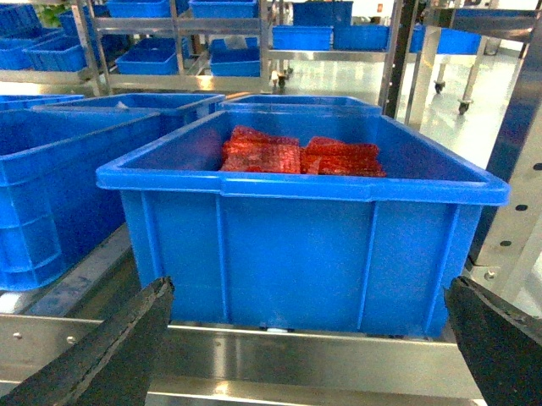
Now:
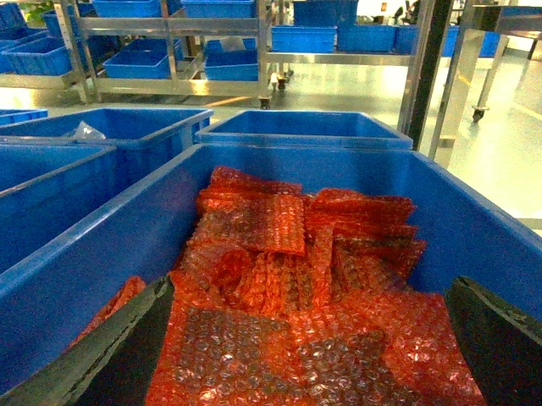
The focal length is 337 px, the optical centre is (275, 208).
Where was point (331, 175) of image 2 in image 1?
[321, 134]
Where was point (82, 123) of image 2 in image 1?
[120, 102]
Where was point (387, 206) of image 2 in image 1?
[359, 150]
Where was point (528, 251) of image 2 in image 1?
[426, 147]
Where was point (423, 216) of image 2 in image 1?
[384, 155]
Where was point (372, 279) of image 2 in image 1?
hidden
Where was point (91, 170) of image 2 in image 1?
[146, 125]
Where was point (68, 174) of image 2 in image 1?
[134, 125]
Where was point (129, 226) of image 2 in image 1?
[188, 145]
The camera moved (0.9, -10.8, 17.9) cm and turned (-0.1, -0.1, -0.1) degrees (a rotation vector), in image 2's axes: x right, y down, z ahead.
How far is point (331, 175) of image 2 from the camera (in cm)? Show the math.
Same point in image 1: (321, 134)
Lens distortion: small
Without the rotation = (321, 134) rotated by (0.1, 0.1, 0.1) degrees = (322, 133)
Shift in y = 133 - 175 = -42 px
Pixels from centre = 133 - 208 = -75 px
Depth = (focal length × move down - pixels from centre × move ahead) / shift = (337 × (-10.8) - (-75) × 17.9) / (-42) = (-3639.6 - (-1342.5)) / (-42) = -2297.1 / (-42) = 54.7 cm
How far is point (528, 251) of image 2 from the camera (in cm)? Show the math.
Same point in image 1: (426, 147)
Lens distortion: small
Without the rotation = (426, 147) rotated by (0.1, 0.1, 0.1) degrees = (427, 147)
Shift in y = 147 - 251 = -104 px
Pixels from centre = 147 - 208 = -61 px
Depth = (focal length × move down - pixels from centre × move ahead) / shift = (337 × (-10.8) - (-61) × 17.9) / (-104) = (-3639.6 - (-1091.9)) / (-104) = -2547.7 / (-104) = 24.5 cm
